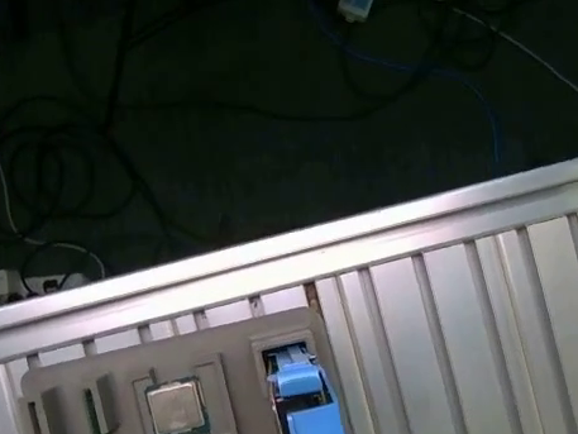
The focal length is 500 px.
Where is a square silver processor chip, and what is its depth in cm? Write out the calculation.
Pixel: (175, 403)
Opposite edges: (170, 384), (182, 432)
Size in pixels = sqrt((182 - 170)^2 + (432 - 384)^2) = 49 px
Real size ≈ 3.3 cm
Distance from the camera = focal length * real size / size in pixels = 500 * 3.3 / 49 = 33.7 cm
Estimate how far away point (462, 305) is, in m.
0.360
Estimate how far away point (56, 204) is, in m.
1.178
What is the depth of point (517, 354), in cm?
36.2
